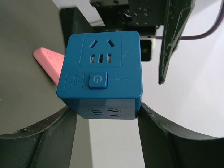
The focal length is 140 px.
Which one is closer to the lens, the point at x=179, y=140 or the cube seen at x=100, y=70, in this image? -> point at x=179, y=140
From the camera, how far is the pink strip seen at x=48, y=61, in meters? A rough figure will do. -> 0.42
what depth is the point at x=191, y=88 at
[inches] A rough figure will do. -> 26
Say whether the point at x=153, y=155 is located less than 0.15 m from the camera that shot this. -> yep
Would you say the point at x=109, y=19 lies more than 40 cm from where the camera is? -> nope
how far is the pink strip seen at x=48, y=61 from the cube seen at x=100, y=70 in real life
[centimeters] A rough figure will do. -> 37
